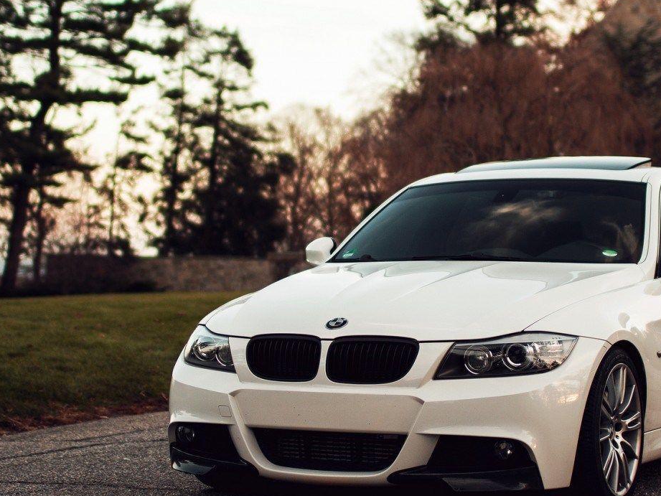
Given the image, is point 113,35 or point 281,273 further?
point 113,35

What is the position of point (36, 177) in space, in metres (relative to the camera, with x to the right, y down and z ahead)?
(-10.75, -2.58, 48.20)

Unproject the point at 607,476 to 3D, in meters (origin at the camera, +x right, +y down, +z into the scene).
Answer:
(1.25, 1.04, 5.99)

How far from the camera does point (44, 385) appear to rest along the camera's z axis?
35.9ft

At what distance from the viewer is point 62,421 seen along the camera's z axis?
9.91 metres

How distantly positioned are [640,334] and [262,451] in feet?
6.23

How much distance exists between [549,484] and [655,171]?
263 cm

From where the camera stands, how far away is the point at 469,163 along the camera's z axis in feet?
129

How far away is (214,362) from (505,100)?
116ft

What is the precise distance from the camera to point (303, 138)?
70517mm

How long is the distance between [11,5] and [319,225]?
85.1ft

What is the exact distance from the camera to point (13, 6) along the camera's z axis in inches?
1873

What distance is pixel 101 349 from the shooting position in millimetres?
13093

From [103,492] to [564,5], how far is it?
6456cm

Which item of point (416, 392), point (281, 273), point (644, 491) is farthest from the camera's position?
point (281, 273)

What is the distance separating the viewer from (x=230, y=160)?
211 ft

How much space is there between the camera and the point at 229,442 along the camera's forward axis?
603 cm

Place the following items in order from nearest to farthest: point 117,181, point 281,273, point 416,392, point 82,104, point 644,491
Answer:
point 416,392 < point 644,491 < point 281,273 < point 82,104 < point 117,181

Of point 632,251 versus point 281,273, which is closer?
point 632,251

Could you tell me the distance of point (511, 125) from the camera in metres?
40.5

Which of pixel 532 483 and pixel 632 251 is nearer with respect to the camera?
pixel 532 483

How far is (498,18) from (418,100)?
18.7 metres

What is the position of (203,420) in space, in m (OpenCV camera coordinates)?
(-0.58, 0.79, 6.06)
